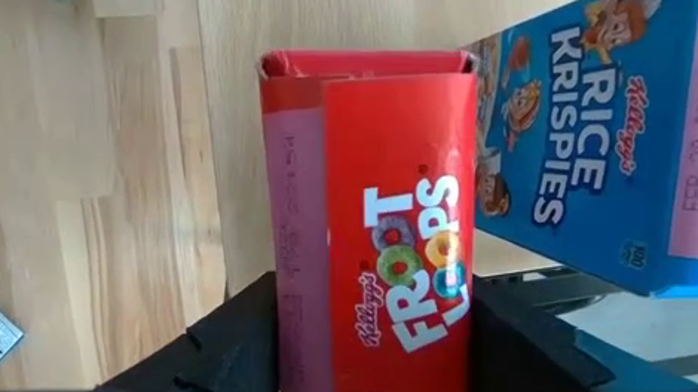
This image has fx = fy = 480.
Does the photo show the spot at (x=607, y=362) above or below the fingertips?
Below.
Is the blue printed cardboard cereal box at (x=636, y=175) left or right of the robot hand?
Right.
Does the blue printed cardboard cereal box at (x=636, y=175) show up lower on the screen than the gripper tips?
Nope.
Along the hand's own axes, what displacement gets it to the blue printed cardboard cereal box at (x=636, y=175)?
Right 60 millimetres / up 24 millimetres / forward 9 millimetres.
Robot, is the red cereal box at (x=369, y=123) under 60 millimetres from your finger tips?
Yep.
